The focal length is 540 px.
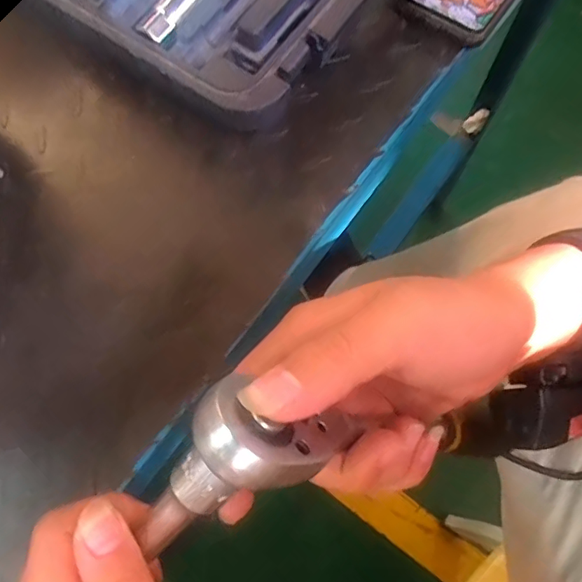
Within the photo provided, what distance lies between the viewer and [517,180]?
3.785 ft

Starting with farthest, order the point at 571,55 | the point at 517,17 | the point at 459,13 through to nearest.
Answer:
1. the point at 571,55
2. the point at 517,17
3. the point at 459,13

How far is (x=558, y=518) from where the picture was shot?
0.370 m

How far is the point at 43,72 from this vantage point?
42.2 cm

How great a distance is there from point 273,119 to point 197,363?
173 mm

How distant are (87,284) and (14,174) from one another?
0.100 meters

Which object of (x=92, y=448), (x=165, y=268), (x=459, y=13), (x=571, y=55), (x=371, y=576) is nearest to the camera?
(x=92, y=448)

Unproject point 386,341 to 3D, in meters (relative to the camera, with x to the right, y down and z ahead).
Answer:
(0.032, 0.018, 0.183)

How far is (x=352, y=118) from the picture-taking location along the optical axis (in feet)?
1.357

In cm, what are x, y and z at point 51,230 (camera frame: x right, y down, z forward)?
(-16.5, -3.9, 37.2)

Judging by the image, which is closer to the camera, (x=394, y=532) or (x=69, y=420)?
(x=69, y=420)

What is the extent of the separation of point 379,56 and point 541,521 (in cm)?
36.3

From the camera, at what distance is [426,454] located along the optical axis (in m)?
0.228

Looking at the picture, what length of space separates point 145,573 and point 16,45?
16.06 inches

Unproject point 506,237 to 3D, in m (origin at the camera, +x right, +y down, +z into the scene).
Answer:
(0.147, -0.035, 0.380)

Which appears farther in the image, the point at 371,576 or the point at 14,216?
the point at 371,576

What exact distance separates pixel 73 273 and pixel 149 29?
17.0 centimetres

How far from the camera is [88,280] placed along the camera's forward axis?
362 mm

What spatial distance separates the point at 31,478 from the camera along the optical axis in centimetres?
32.2

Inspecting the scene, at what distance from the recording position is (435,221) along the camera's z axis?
3.752 ft

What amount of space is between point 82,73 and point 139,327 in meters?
0.207

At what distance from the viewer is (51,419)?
0.335 m

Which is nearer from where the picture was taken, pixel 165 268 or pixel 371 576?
pixel 165 268
